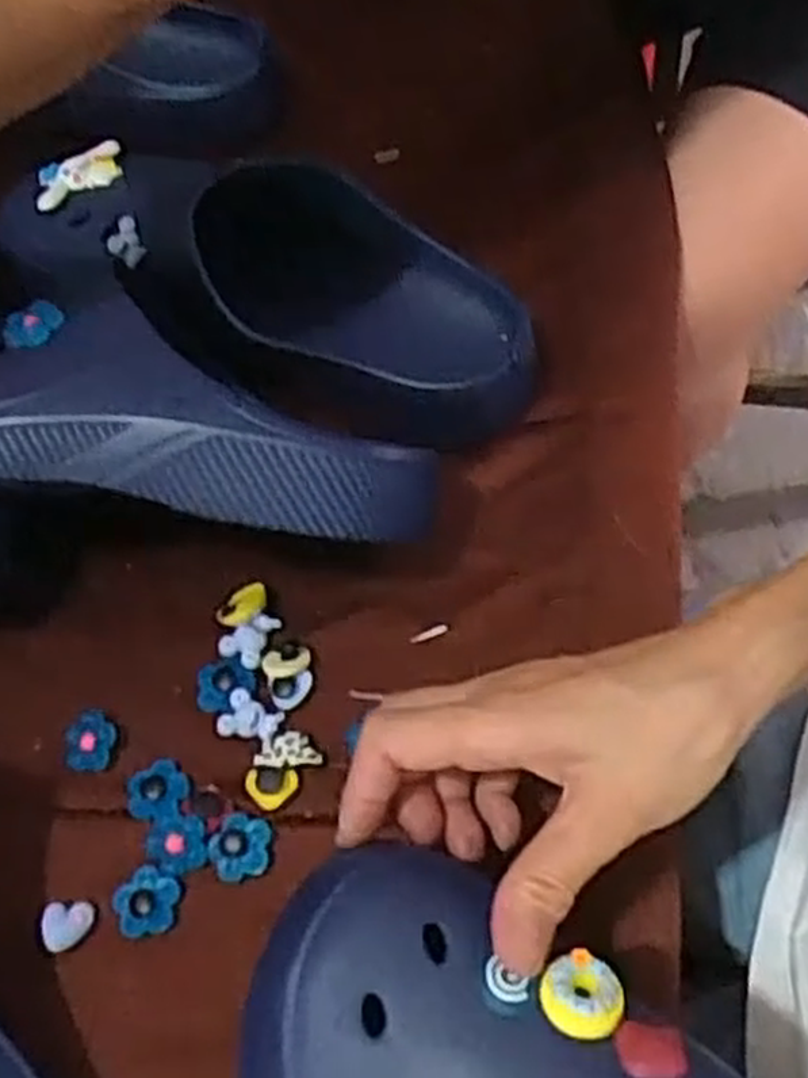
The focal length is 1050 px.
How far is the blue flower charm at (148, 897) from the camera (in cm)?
40.7
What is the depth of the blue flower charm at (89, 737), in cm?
44.4
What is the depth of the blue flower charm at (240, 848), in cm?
41.3
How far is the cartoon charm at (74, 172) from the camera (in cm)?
54.9
